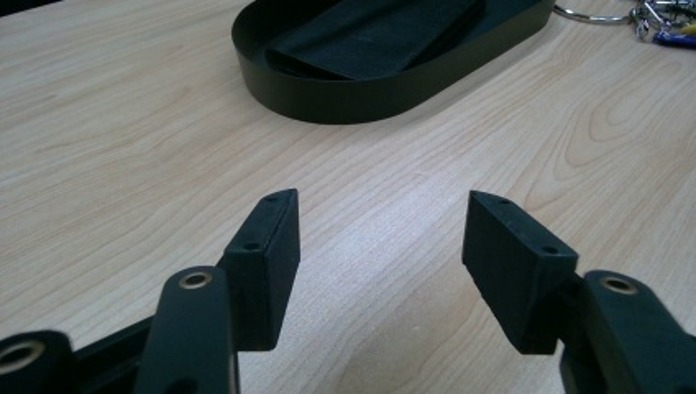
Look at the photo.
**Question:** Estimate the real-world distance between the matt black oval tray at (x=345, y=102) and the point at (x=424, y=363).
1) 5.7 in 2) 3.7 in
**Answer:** 1) 5.7 in

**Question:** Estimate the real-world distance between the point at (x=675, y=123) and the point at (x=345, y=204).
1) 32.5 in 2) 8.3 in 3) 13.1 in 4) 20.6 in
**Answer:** 2) 8.3 in

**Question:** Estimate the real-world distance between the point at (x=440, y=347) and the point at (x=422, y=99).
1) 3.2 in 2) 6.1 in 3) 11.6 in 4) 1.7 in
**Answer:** 2) 6.1 in

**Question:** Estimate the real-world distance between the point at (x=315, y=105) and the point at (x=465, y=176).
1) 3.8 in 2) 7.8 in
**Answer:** 1) 3.8 in

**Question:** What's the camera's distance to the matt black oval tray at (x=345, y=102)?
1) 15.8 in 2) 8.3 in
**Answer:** 2) 8.3 in

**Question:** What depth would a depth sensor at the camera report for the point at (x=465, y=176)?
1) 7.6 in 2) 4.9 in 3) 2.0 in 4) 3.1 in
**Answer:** 1) 7.6 in

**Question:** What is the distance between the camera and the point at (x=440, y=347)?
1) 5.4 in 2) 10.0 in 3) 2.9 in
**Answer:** 1) 5.4 in

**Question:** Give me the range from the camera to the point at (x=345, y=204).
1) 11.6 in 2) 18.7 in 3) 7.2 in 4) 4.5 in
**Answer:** 3) 7.2 in

